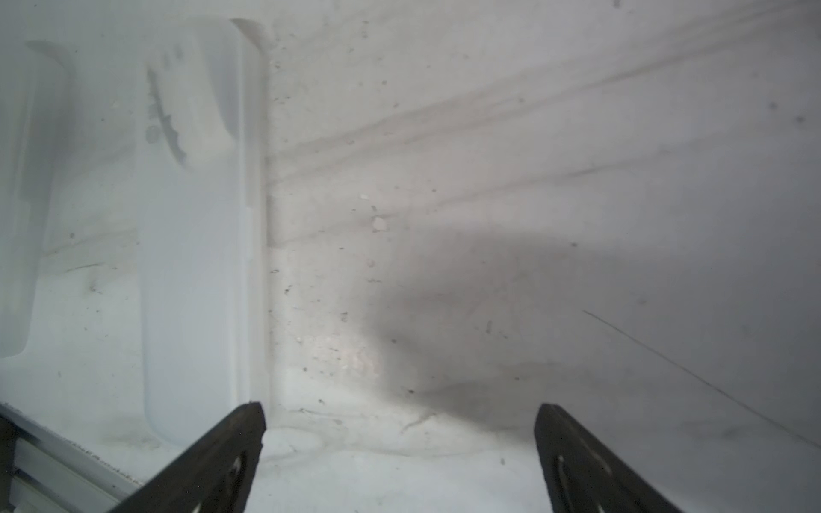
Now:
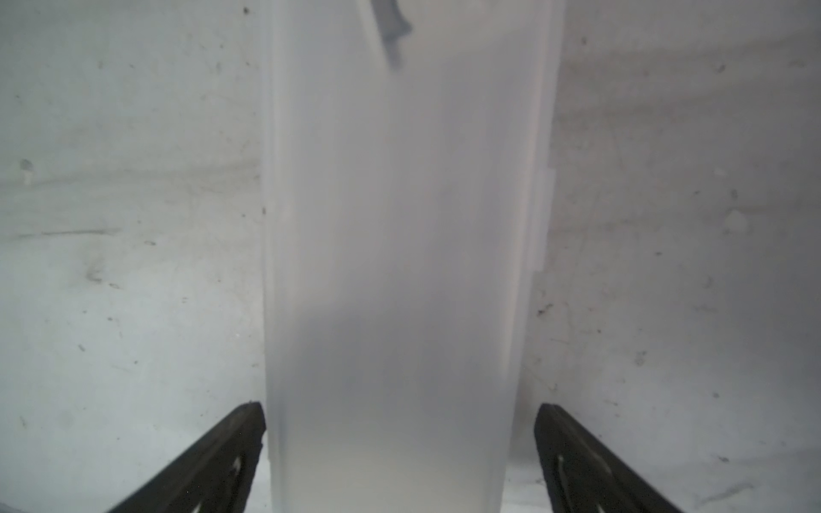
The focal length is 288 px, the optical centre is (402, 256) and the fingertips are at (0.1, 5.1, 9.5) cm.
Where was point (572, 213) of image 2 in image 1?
[293, 230]
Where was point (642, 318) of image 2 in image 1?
[340, 290]
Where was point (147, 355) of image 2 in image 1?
[110, 330]
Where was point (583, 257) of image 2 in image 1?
[302, 255]
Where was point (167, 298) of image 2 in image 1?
[120, 297]
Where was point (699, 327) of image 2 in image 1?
[373, 293]
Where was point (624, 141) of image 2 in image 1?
[312, 187]
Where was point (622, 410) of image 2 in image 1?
[341, 354]
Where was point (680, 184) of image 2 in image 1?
[345, 206]
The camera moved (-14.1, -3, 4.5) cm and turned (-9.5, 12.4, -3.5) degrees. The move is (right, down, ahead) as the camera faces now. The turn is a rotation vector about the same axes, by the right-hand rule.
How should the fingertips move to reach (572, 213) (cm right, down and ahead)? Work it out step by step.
Same point in image 1: (293, 230)
Lens distortion: small
Without the rotation = (293, 230) rotated by (9.5, -12.4, 3.5) degrees = (212, 165)
Shift in x = 212 − 572 = -360 px
Pixels from centre = 212 − 402 = -190 px
Depth = (focal length × move right − pixels from centre × move ahead) ÷ shift = (288 × (-14.1) − (-190) × 4.5) ÷ (-360) = (-4060.8 − (-855)) ÷ (-360) = -3205.8 ÷ (-360) = 8.9 cm
Right of the camera = (x − centre x) × depth ÷ focal length = (572 − 402) × 8.9 ÷ 288 = 5.3 cm
Down from the camera = (y − centre y) × depth ÷ focal length = (213 − 256) × 8.9 ÷ 288 = -1.3 cm
From the fingertips = (right, down, depth) − fingertips = (5.3, -1.3, 8.9) − (0.1, 5.1, 9.5) = (5.2, -6.4, -0.6) cm
Between the fingers? no
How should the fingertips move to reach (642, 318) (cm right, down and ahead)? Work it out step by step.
Same point in image 1: (340, 290)
Lens distortion: small
Without the rotation = (340, 290) rotated by (9.5, -12.4, 3.5) degrees = (270, 237)
Shift in x = 270 − 642 = -372 px
Pixels from centre = 270 − 402 = -132 px
Depth = (focal length × move right − pixels from centre × move ahead) ÷ shift = (288 × (-14.1) − (-132) × 4.5) ÷ (-372) = (-4060.8 − (-594)) ÷ (-372) = -3466.8 ÷ (-372) = 9.3 cm
Right of the camera = (x − centre x) × depth ÷ focal length = (642 − 402) × 9.3 ÷ 288 = 7.8 cm
Down from the camera = (y − centre y) × depth ÷ focal length = (318 − 256) × 9.3 ÷ 288 = 2.0 cm
From the fingertips = (right, down, depth) − fingertips = (7.8, 2.0, 9.3) − (0.1, 5.1, 9.5) = (7.7, -3.1, -0.2) cm
Between the fingers? no
